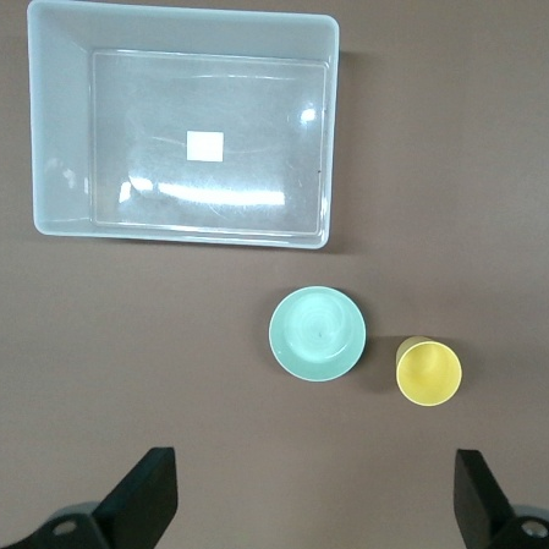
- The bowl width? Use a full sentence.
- In reality, the bowl is 12.4 cm wide.
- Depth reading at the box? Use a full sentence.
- In camera coordinates, the box has a depth of 54.0 cm.
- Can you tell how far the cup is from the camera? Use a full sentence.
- The distance from the camera to the cup is 59.7 cm.
